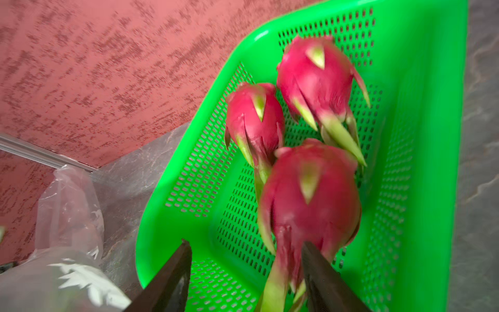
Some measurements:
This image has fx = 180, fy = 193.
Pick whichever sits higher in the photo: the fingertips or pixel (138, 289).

The fingertips are higher in the photo.

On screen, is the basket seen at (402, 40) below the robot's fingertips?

No.

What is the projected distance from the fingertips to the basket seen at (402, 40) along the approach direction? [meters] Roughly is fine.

Roughly 0.17m.

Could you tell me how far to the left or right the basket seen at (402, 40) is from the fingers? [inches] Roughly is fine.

Approximately 7in to the right.

